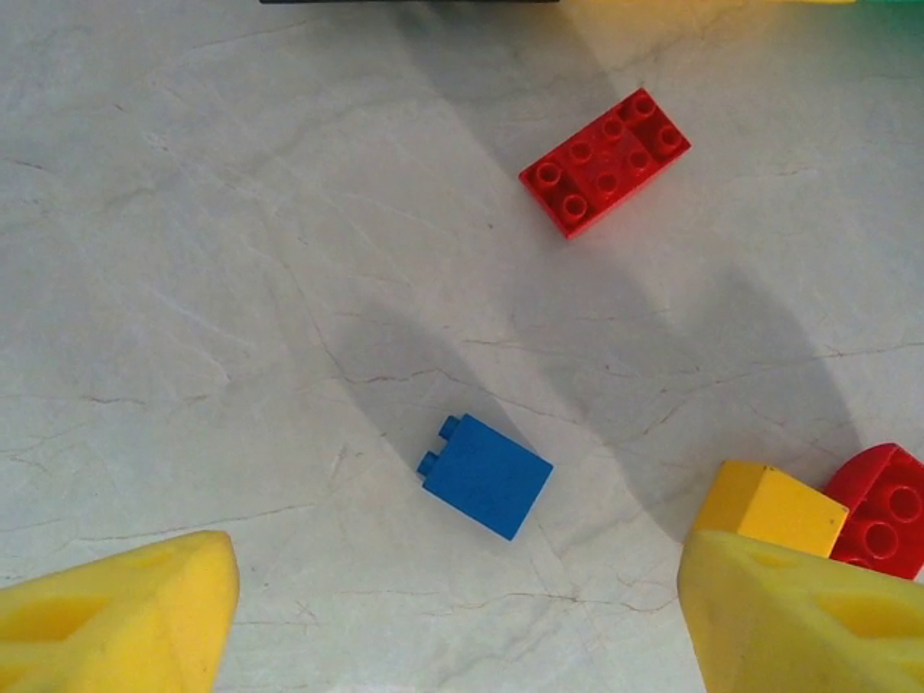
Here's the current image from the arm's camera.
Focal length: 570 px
Which of the red lego at (592, 172) or the blue lego at (485, 475) sits with a smaller gap to the image's lower border?
(A) the red lego
(B) the blue lego
(B)
If the red lego at (592, 172) were moved to the opposite side of the gripper, would it then be to the left of the gripper from the camera's view?
(A) no
(B) yes
(B)
